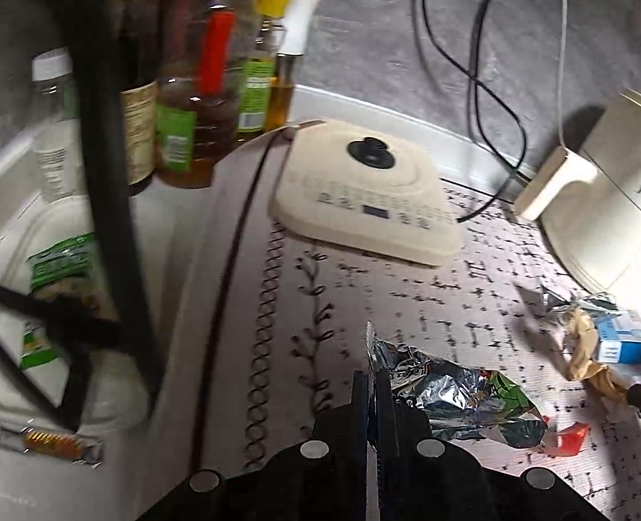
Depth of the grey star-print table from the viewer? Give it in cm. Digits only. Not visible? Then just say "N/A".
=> N/A
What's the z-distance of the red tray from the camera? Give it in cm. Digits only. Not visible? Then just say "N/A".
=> N/A
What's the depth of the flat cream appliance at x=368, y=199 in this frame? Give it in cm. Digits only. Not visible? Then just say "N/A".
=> 31.5
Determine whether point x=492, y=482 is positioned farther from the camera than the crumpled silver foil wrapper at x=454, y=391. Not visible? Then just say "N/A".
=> no
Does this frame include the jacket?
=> no
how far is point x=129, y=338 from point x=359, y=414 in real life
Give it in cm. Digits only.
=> 8.8
